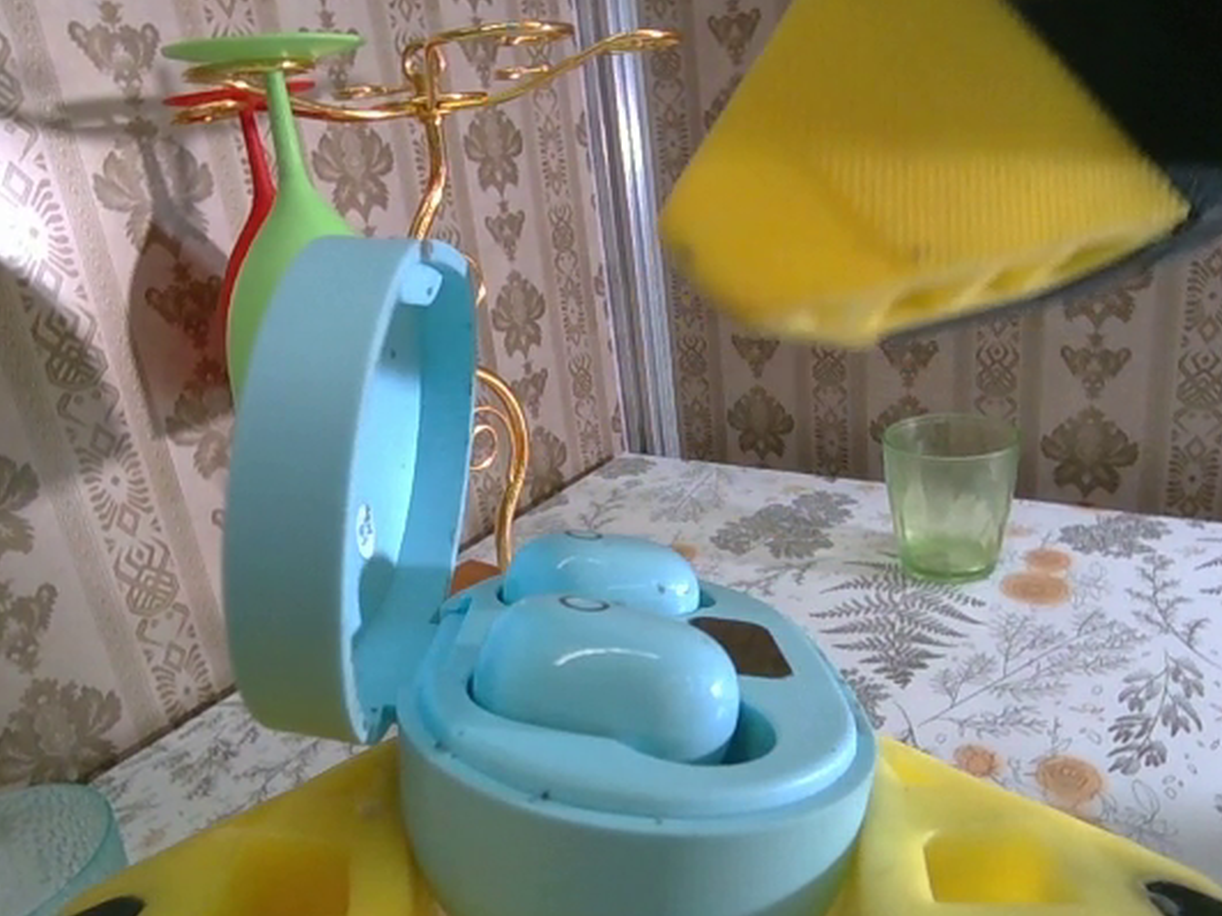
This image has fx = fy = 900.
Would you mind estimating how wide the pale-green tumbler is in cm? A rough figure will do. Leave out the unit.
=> 7
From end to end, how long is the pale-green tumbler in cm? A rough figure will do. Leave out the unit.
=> 11
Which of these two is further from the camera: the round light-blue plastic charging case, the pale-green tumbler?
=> pale-green tumbler
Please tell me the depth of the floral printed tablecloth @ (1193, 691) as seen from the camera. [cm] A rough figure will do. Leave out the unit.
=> 44
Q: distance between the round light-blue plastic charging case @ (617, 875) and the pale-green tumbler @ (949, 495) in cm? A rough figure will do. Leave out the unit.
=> 53
